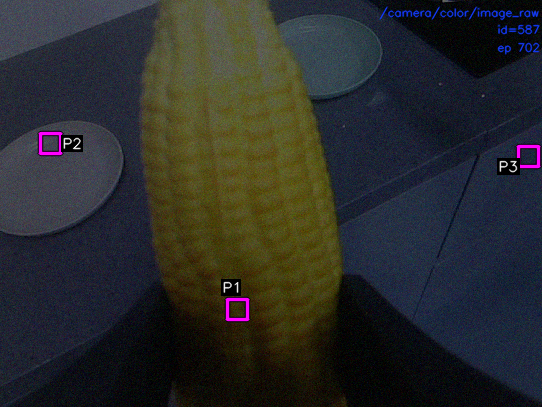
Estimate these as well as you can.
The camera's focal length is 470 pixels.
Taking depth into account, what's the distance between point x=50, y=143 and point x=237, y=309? 67.1 cm.
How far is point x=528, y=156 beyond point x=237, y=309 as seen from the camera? 67.3 cm.
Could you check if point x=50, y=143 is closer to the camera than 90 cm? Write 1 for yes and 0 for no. 1
